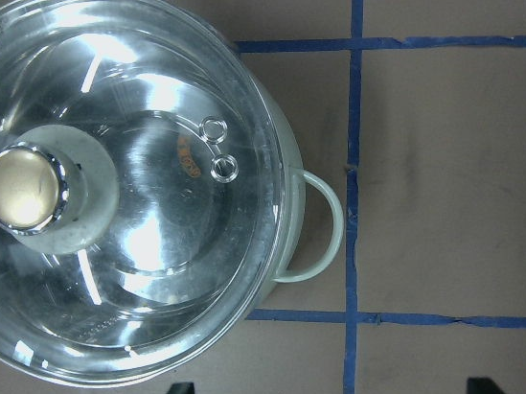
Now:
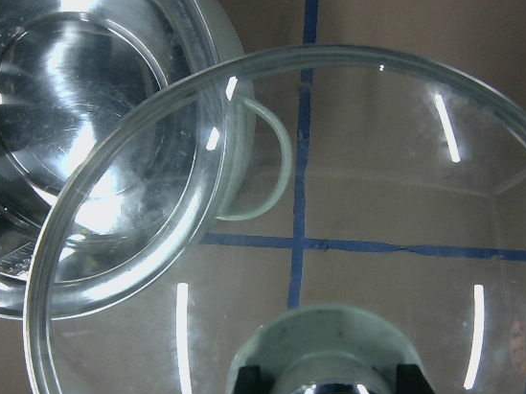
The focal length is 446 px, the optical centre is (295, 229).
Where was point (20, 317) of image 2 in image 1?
[90, 384]
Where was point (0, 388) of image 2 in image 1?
out of view
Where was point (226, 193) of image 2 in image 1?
[286, 258]
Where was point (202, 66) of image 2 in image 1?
[265, 145]
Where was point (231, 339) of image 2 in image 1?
out of view
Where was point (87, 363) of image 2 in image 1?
out of view
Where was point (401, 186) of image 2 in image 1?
[451, 256]
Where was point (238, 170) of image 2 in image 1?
[296, 236]
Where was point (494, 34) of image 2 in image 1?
out of view
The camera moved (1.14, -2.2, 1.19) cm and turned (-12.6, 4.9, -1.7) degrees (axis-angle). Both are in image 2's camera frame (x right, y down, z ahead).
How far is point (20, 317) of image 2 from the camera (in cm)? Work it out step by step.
In image 1: (90, 384)
Lens distortion: small
With the camera's turn undone = (90, 384) rotated by (12.6, -4.9, 1.7) degrees = (50, 278)
Parallax in y = 278 - 317 = -39 px
Pixels from centre = 278 - 229 = 49 px
Depth = (focal length × move down - pixels from centre × move ahead) / parallax = (446 × (-2.2) - 49 × 1.19) / (-39) = (-981.2 - 58.31) / (-39) = -1039.51 / (-39) = 26.7 cm
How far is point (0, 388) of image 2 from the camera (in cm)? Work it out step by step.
In image 1: out of view, so can't triangulate
Depth by eye ≈ 43.3 cm
